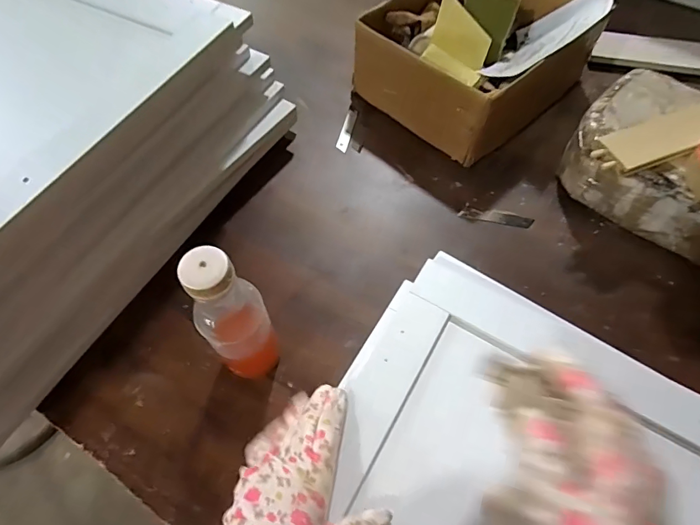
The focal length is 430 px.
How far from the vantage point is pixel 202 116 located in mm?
522

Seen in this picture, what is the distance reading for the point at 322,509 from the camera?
12.07 inches

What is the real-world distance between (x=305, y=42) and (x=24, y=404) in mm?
715

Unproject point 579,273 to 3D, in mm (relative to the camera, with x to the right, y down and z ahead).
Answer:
(289, 14, 547)

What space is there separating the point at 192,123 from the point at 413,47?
34.3 centimetres

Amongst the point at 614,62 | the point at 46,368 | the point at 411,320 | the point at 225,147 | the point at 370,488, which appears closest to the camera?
the point at 370,488

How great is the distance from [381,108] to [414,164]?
11.1cm

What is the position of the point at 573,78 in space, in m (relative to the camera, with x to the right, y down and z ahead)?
(0.357, -0.293, 0.692)

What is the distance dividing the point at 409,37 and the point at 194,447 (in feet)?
2.04

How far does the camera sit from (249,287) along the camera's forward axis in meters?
0.40

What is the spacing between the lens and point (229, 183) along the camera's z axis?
0.58 metres

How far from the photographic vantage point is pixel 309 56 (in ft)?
2.60

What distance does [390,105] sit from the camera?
25.91 inches

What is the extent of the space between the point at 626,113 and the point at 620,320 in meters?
0.26

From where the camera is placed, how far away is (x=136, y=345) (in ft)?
1.68

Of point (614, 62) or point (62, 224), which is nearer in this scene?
point (62, 224)

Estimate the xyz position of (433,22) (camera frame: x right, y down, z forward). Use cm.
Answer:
(12.2, -35.3, 63.7)

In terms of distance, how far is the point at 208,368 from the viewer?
499mm

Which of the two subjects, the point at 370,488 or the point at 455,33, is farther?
the point at 455,33

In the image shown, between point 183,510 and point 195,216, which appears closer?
point 183,510

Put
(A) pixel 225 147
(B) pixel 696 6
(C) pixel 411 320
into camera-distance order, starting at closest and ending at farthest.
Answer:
1. (C) pixel 411 320
2. (A) pixel 225 147
3. (B) pixel 696 6

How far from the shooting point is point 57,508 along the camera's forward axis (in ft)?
3.30

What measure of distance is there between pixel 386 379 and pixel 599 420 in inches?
7.12
